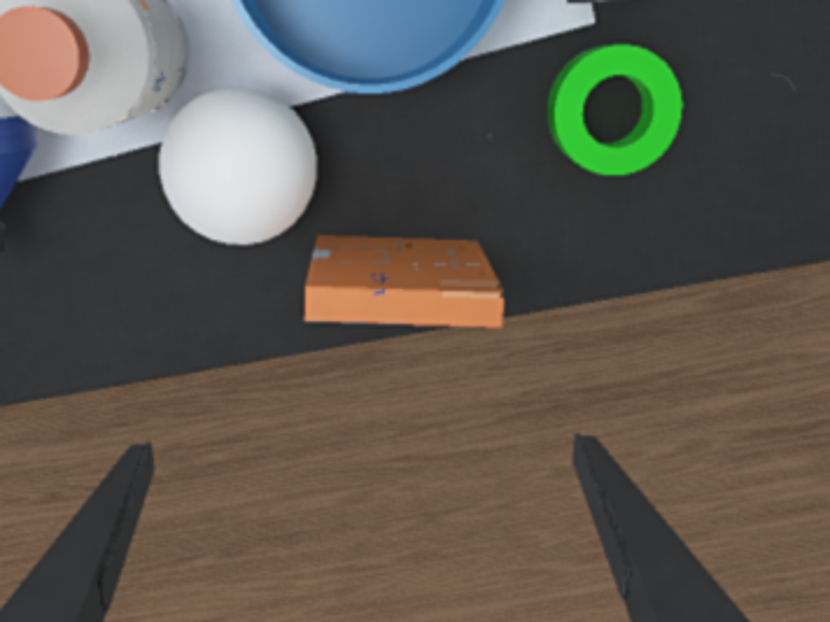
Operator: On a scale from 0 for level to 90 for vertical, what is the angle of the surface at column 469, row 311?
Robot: 0 degrees.
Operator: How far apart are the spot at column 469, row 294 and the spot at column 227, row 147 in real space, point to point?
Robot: 11 cm.
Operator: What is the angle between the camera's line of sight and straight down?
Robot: 16 degrees.
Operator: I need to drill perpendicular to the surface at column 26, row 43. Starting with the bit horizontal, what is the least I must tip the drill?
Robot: 90 degrees.
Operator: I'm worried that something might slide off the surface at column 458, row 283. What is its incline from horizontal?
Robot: 89 degrees.
